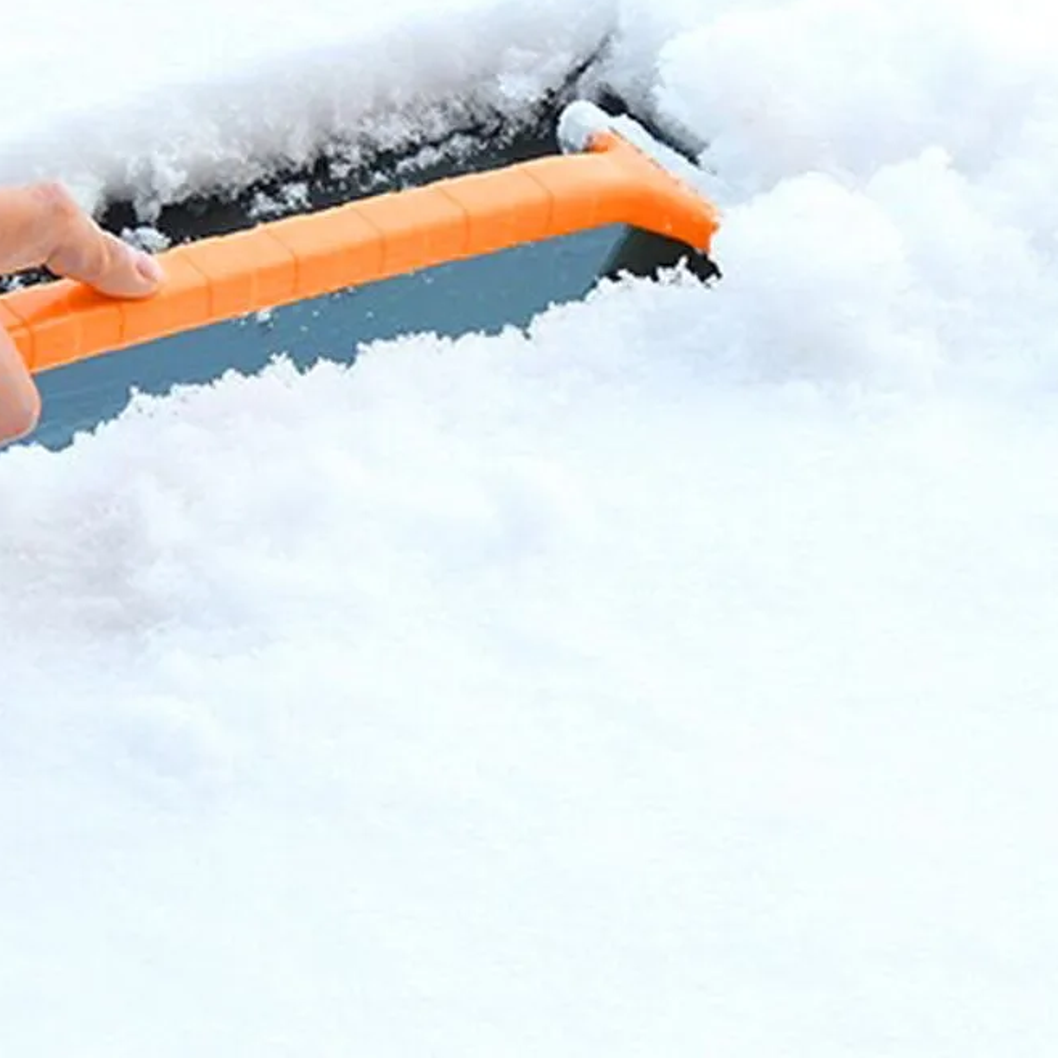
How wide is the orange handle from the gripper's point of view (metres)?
0.03

